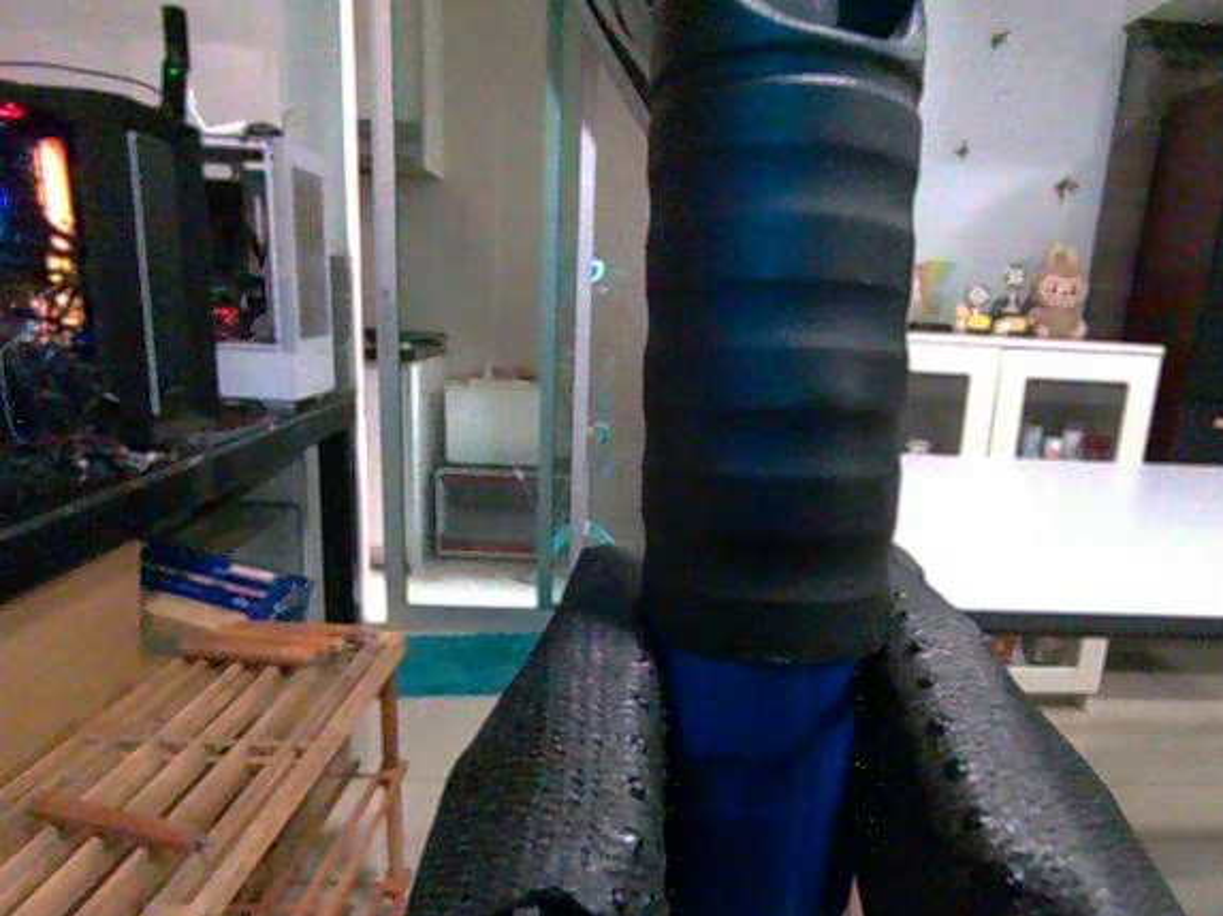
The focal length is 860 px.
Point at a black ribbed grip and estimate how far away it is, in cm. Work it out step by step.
Position in the image: (784, 127)
Edges: (650, 328), (904, 334)
Size in the image = √((904 - 650)² + (334 - 328)²) = 254 px
Real size ≈ 2.0 cm
Depth = focal length · real size / size in the image = 860 · 2.0 / 254 = 6.8 cm
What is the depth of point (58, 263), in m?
1.08
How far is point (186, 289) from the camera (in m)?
1.08
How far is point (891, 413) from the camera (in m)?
0.07
